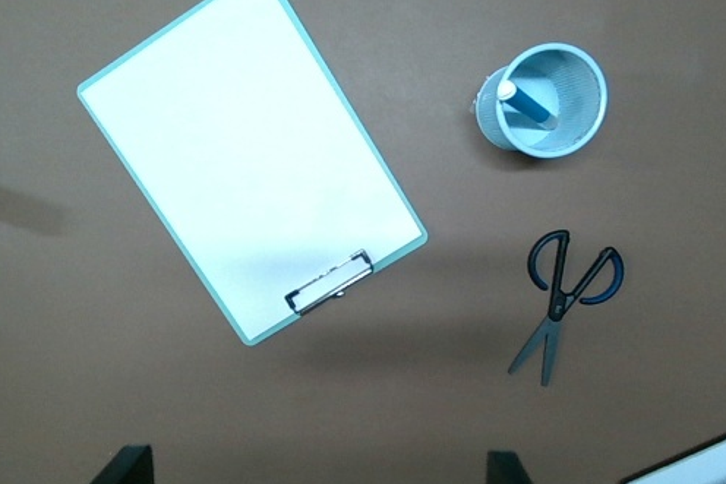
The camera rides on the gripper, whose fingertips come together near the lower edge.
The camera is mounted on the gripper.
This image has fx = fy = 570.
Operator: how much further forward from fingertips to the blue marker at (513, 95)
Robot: The blue marker at (513, 95): 28.9 cm.
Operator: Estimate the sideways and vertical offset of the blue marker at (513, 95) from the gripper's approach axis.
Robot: It's 13.0 cm right and 15.2 cm up.
